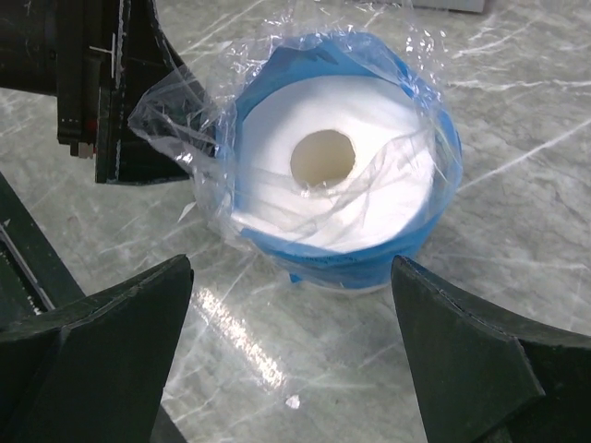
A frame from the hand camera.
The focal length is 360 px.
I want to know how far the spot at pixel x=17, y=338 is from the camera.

0.064 m.

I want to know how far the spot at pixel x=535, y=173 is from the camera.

0.258 m.

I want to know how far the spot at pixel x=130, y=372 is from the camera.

0.098 m.

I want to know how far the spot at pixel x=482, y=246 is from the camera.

0.249 m.

